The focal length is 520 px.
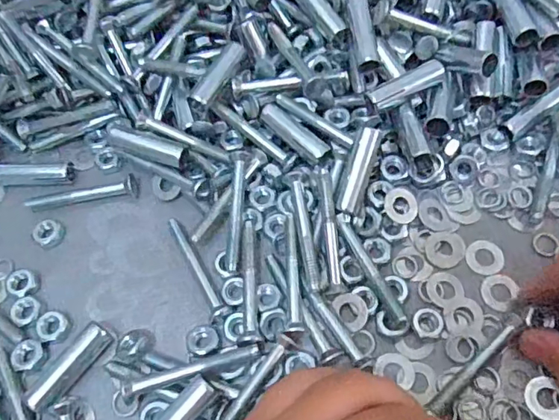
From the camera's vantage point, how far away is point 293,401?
175 millimetres

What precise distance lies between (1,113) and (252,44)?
0.14 meters

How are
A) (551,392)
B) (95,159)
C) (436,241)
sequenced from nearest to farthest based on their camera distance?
(551,392), (436,241), (95,159)

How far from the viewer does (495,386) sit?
205mm

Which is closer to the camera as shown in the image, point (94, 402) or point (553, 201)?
point (94, 402)

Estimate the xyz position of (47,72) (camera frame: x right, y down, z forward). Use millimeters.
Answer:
(-118, -70, 264)

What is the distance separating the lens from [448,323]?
0.22 m

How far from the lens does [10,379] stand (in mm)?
217

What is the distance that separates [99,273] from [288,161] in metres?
0.10

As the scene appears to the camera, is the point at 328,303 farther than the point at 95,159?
No

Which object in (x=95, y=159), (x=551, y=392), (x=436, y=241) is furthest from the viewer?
(x=95, y=159)

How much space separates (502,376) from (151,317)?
14.9 centimetres

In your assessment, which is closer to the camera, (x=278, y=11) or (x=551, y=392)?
(x=551, y=392)

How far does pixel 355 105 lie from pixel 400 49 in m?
0.04

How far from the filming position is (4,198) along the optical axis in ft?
0.87

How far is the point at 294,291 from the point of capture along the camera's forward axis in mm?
219

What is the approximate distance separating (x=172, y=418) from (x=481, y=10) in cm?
24.6

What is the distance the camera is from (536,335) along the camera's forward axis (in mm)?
203

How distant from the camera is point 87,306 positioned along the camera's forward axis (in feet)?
0.77

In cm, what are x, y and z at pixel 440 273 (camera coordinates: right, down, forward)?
(7.1, 2.8, 22.9)

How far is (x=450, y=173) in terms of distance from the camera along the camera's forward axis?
0.809ft

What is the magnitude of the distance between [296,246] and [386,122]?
0.08 m

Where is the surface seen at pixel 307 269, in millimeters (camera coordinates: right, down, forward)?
(12, 25, 222)
